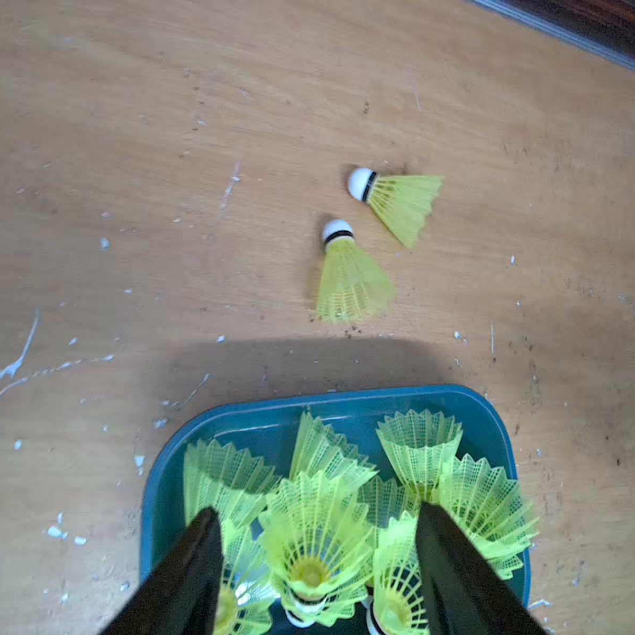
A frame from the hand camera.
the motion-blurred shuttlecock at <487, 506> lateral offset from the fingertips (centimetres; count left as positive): -12
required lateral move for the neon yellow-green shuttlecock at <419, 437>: right
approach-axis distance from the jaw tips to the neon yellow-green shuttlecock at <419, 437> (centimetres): 13
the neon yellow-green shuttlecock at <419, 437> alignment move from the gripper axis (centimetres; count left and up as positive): -8, -10
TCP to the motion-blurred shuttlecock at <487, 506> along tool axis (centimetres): 10
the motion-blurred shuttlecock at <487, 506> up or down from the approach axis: down
